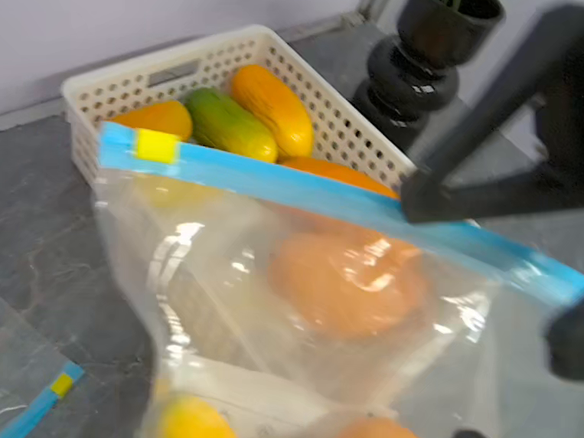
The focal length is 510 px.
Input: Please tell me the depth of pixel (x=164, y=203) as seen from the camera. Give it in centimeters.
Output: 17.1
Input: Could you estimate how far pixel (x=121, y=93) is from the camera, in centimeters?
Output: 45.9
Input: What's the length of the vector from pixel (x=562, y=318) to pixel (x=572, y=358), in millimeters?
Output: 8
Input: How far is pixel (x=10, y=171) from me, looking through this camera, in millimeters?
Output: 438
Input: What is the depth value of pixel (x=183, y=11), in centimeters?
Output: 57.7
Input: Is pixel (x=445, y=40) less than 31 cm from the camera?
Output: No.
